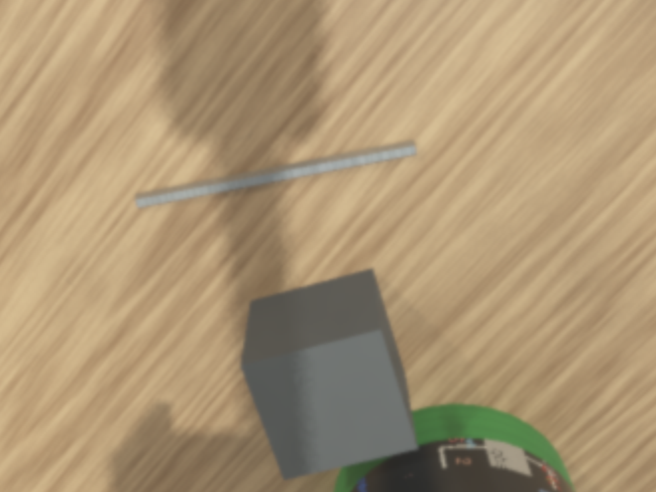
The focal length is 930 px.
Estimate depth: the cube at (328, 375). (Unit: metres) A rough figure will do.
~0.20 meters
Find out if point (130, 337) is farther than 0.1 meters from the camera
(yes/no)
Yes
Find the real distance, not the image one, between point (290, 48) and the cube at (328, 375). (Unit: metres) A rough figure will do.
~0.07 meters
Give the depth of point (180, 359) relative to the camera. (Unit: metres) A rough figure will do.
~0.23 meters
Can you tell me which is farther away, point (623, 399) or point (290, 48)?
Point (623, 399)
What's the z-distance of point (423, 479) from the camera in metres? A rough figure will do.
~0.21 meters
